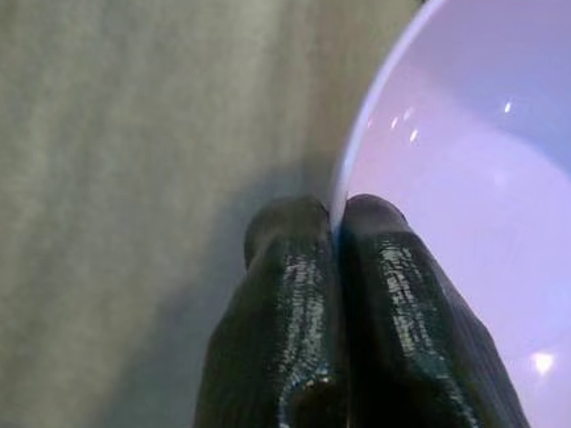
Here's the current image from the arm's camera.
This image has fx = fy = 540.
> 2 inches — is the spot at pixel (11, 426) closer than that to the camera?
no
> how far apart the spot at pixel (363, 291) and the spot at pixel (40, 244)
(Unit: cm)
Close to 7.1 centimetres.
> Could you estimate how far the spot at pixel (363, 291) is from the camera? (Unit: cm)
Maybe 6.9 centimetres.
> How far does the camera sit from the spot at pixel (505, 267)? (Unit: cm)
It's roughly 14.7 centimetres from the lens.
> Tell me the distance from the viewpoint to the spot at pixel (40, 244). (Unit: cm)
Around 10.7 centimetres.
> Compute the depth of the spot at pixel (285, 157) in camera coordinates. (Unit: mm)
Its depth is about 157 millimetres.
